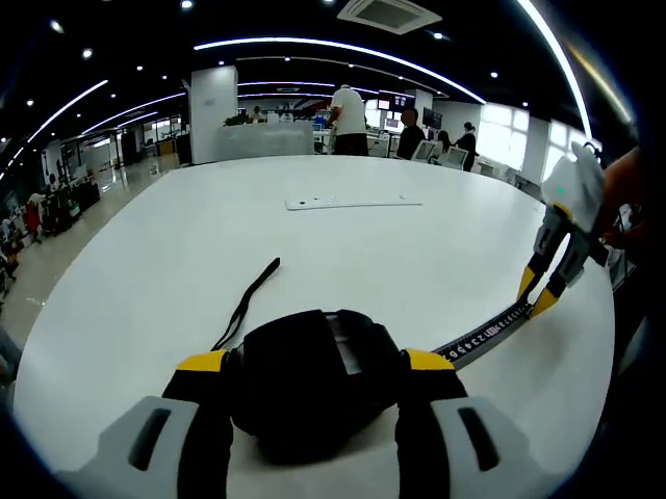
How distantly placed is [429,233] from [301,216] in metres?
0.22

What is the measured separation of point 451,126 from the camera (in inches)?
202.19

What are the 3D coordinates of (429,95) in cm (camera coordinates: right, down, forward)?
(348.4, -511.3, 512.0)

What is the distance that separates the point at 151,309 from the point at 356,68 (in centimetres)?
678.5

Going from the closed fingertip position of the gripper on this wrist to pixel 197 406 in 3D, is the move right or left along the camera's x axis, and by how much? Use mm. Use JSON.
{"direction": "left", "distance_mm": 46}

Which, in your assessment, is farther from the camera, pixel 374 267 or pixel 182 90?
pixel 182 90

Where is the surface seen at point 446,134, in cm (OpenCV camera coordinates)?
(225.0, -212.2, 306.4)

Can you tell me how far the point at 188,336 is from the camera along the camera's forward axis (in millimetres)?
157

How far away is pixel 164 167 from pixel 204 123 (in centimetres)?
143.6

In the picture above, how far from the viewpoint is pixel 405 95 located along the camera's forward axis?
2.76 metres

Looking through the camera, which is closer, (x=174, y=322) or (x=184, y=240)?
(x=174, y=322)

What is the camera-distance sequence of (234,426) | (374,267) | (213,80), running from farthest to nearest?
(213,80) > (374,267) > (234,426)

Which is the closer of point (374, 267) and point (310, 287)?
point (310, 287)

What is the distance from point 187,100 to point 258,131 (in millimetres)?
5522

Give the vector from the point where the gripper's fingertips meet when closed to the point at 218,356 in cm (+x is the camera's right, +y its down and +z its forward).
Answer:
(-5.3, -0.9, -2.8)

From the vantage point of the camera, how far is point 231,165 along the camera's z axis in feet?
2.38

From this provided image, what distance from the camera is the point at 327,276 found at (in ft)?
0.78

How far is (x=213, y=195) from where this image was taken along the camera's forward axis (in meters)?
0.44

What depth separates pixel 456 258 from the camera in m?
0.28

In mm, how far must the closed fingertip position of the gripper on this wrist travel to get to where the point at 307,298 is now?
95

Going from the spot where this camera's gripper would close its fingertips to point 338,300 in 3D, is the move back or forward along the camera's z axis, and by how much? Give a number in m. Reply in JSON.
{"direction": "forward", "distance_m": 0.092}

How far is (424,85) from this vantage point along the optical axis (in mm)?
4551

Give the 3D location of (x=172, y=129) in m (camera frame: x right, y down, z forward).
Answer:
(-3.925, -3.222, 4.064)

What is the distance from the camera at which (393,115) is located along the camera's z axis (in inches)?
120.75

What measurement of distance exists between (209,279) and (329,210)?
242 mm

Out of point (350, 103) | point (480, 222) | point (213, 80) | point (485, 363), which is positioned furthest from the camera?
point (213, 80)

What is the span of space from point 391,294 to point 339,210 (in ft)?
0.71
